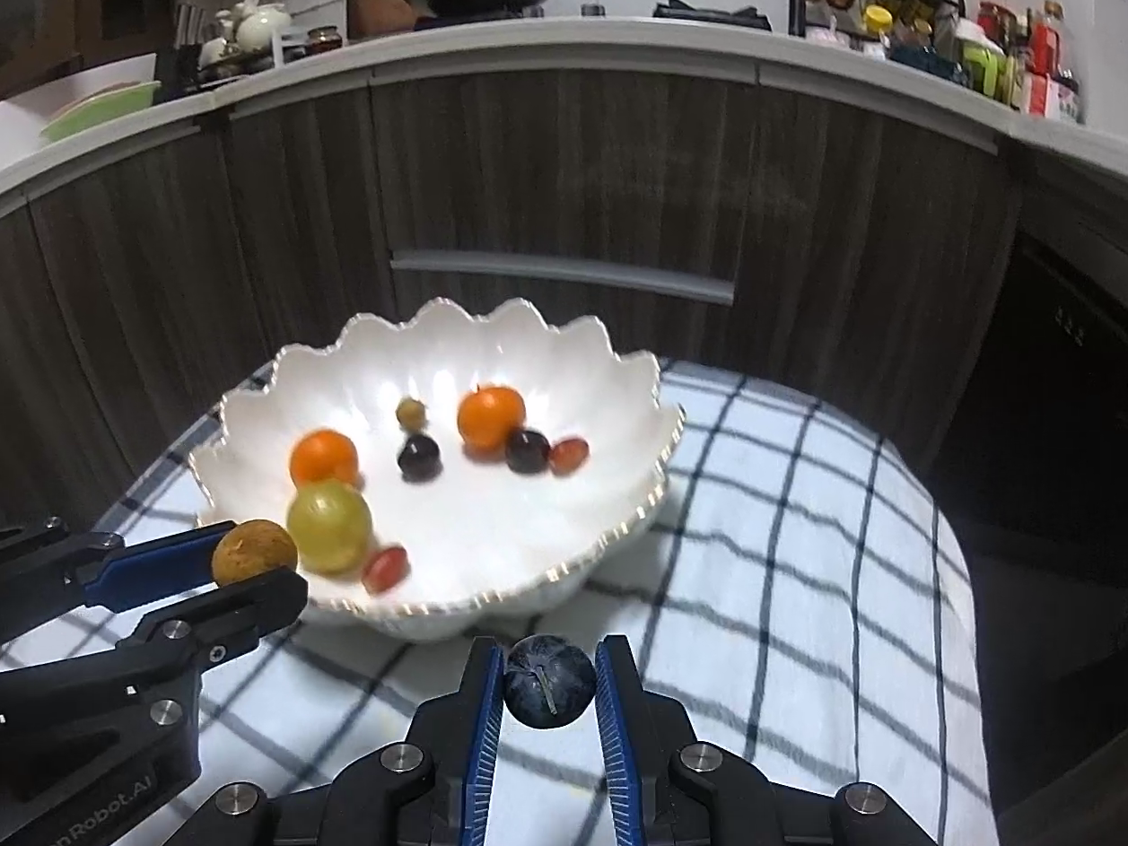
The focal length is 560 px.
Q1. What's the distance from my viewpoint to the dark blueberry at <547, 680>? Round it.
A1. 11 centimetres

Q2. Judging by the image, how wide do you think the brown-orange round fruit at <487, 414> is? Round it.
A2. 4 centimetres

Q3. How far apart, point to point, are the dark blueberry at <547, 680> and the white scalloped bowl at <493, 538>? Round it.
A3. 20 centimetres

